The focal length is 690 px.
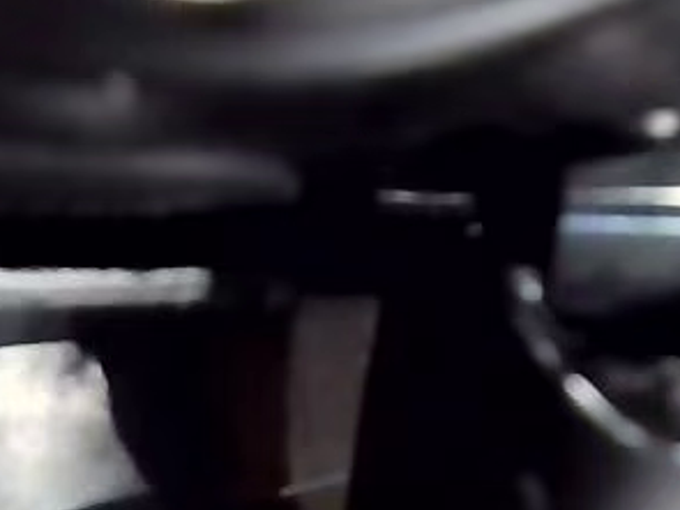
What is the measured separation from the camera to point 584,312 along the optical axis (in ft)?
0.182

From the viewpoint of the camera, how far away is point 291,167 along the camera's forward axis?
0.060 meters

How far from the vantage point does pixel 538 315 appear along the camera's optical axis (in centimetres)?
5.4

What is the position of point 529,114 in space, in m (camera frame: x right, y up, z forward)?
(0.014, 0.010, 0.057)

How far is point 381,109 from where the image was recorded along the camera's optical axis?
5.5 cm

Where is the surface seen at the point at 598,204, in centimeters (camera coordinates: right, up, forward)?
(1.8, 0.3, 5.5)

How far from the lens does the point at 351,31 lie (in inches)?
2.00

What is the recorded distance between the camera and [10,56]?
50mm

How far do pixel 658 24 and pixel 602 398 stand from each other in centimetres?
2.5

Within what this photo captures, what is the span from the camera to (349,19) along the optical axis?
0.165 feet

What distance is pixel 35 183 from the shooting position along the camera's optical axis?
6.0cm

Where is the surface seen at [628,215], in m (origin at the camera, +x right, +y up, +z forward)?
(0.020, 0.002, 0.056)

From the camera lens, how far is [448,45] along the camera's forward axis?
0.052 meters
